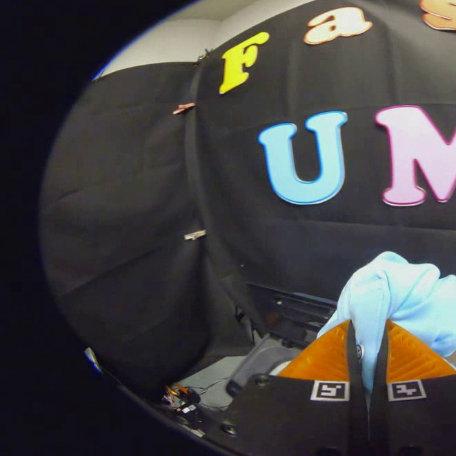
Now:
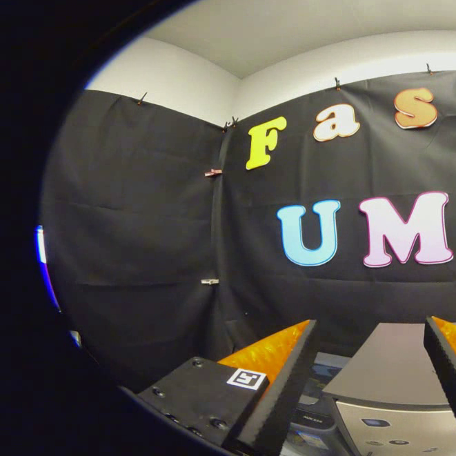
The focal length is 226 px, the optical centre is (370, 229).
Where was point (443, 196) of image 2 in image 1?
out of view
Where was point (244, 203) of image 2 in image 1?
[220, 132]
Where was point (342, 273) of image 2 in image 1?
[353, 214]
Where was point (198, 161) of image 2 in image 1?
[163, 102]
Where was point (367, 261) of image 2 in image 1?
[389, 197]
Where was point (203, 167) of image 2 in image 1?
[170, 106]
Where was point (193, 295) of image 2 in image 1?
[179, 257]
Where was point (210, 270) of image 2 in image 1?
[192, 222]
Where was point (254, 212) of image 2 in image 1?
[232, 141]
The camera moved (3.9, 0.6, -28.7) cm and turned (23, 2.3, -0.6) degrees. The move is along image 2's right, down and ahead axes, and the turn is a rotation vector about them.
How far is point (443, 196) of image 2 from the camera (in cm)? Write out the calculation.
In image 1: out of view, so can't triangulate
Depth ≈ 82.4 cm
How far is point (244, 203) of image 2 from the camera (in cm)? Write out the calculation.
In image 1: (220, 132)
Lens distortion: too large to triangulate
Depth ≈ 107.5 cm
